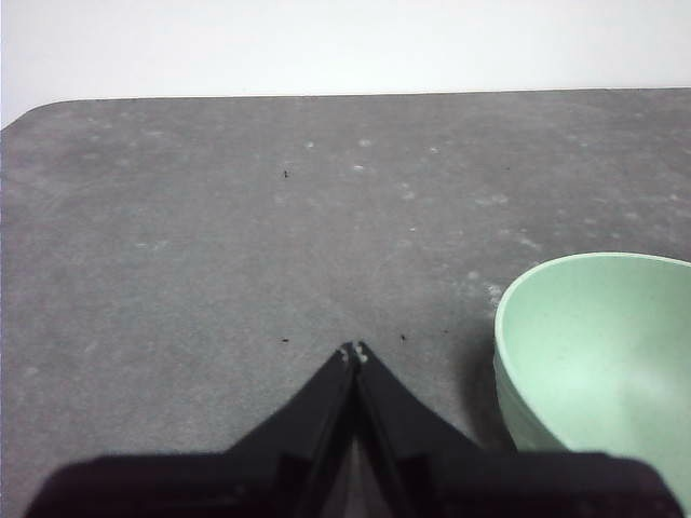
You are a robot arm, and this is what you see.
Operator: Estimate how far from the lens the green bowl near <599, 357> is. (in inches) Roughly is fine.
Robot: ~11 in
Operator: Is the spot at pixel <421, 212> at less than 9 in from the camera? Reply YES or NO.
Robot: NO
Operator: How far is the spot at pixel <334, 305> from where the picture was taken in inches? Roughly is fine.
Robot: ~13 in
Operator: Is the spot at pixel <220, 395> set back farther from the camera than the spot at pixel <260, 283>? Reply YES or NO.
Robot: NO
